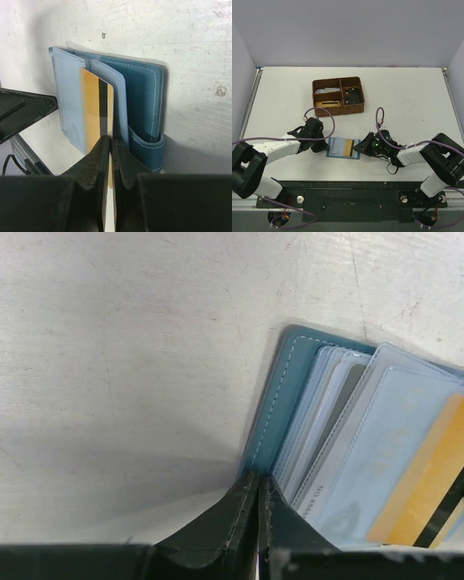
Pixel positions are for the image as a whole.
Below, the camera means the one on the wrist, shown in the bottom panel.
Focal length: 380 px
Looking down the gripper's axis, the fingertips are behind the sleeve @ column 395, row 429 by 2.4 centimetres.
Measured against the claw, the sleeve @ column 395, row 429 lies right.
